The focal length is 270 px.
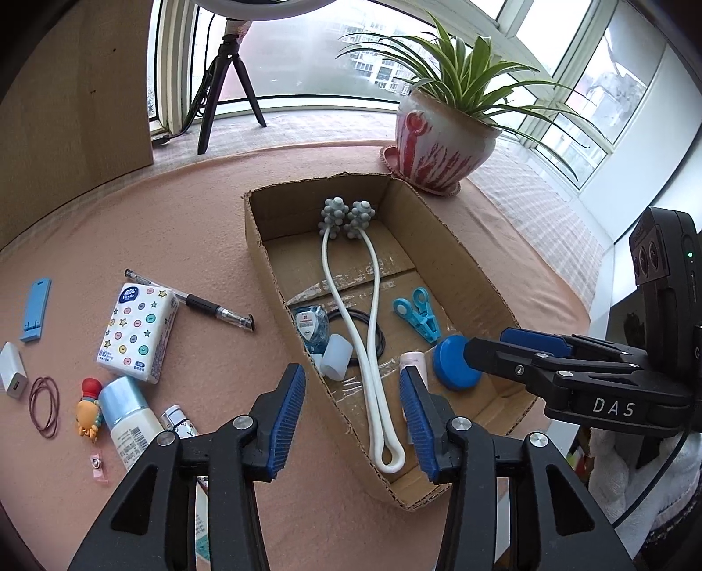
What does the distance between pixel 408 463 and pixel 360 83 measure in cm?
75.9

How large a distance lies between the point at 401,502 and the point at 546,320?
1.132ft

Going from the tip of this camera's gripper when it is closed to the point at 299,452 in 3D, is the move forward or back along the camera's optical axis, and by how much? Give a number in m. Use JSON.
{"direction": "forward", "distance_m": 0.039}

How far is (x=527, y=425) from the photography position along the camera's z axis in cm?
22.7

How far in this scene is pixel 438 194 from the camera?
392 mm

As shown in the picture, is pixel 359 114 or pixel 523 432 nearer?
pixel 523 432

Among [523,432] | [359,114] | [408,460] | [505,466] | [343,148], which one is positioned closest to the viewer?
[505,466]

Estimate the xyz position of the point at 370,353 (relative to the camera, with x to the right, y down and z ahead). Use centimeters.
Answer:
(1.4, 4.2, 20.6)

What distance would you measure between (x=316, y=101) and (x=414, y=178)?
1.123 ft

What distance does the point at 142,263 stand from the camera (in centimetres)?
20.9

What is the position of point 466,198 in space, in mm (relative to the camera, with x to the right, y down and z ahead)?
(206, -180, 432)

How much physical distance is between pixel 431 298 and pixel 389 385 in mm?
111

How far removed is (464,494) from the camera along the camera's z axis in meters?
0.05

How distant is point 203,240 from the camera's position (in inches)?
9.58

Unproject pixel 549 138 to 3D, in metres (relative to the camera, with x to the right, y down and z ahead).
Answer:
(1.155, -0.939, 1.045)

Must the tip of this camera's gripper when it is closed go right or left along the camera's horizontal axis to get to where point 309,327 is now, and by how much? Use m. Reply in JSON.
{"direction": "left", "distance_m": 0.032}

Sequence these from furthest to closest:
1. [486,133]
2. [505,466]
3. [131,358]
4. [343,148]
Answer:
[343,148], [486,133], [131,358], [505,466]

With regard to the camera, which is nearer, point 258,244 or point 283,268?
point 258,244

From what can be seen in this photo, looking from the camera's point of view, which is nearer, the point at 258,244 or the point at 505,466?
the point at 505,466

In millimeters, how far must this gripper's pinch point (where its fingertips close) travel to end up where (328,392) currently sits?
21

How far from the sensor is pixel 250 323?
0.20 metres

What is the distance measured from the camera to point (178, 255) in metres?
0.23

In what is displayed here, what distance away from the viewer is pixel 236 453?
0.201ft

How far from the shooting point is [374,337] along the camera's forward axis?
0.21m

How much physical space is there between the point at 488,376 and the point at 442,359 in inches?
2.65

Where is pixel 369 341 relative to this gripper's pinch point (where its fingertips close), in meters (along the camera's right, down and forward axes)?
(0.014, -0.001, 0.082)

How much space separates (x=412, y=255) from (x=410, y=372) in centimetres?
19.9
